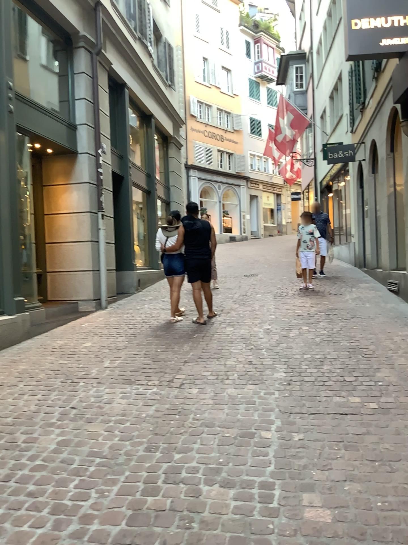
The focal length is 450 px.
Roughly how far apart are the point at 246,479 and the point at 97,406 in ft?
4.78

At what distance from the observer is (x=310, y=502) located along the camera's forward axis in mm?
2082

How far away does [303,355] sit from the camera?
4387 mm

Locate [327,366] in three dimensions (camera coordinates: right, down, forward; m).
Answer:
(1.10, 0.88, 4.02)

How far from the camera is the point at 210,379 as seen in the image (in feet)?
12.7

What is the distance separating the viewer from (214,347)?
4871 millimetres

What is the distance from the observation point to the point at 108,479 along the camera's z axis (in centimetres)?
238

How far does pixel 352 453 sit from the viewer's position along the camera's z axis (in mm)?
2486

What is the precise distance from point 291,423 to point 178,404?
33.8 inches

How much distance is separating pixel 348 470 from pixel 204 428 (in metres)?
0.95

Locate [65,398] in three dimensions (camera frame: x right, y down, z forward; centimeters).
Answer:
(-108, 103, 356)

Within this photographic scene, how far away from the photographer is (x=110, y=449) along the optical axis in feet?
8.85

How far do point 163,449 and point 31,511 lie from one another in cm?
78

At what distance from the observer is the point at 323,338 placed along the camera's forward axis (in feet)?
16.1

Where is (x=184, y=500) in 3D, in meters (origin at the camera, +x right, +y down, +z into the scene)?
(-0.09, 1.11, 2.15)

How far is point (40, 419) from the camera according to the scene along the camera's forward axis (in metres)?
3.17
